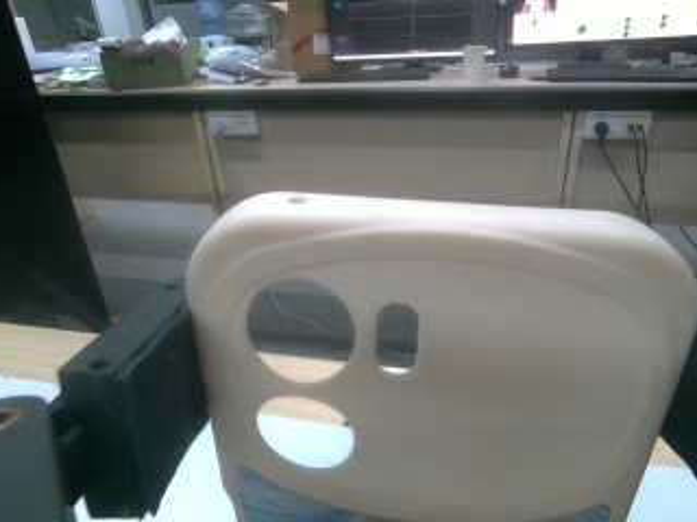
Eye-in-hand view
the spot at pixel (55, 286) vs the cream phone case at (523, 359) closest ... cream phone case at (523, 359)
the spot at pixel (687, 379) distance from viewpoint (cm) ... 7.6
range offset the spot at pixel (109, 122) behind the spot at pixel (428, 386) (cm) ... 166.6
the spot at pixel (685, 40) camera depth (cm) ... 151.7
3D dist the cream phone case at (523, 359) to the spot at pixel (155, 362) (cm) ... 5.6
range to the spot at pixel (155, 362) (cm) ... 7.3
